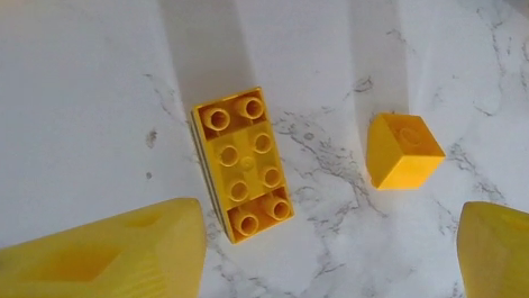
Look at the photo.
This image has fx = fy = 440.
(1) If the photo were cut vertically halfway between the yellow cube lego at pixel [404, 149] and the long yellow lego at pixel [242, 163], would the long yellow lego at pixel [242, 163] be on the right or left piece?
Solution: left
(2) From the camera's view, the space between the long yellow lego at pixel [242, 163] and the yellow cube lego at pixel [404, 149] lies on which side of the long yellow lego at pixel [242, 163], left or right?
Solution: right
